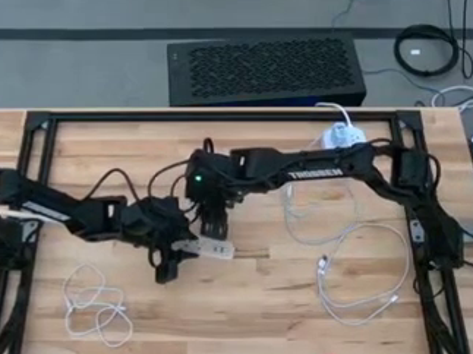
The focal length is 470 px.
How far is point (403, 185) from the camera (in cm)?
71.9
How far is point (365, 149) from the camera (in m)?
0.726
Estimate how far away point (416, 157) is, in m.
0.732
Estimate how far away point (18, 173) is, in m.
0.723
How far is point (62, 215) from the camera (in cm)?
79.0
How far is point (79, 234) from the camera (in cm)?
84.8
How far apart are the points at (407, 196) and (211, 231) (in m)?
0.380
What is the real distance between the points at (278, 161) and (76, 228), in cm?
37.9
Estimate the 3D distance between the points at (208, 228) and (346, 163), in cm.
32.3
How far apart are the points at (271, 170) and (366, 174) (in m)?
0.157
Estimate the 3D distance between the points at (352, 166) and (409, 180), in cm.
8.9
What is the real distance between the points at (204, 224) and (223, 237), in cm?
4.8
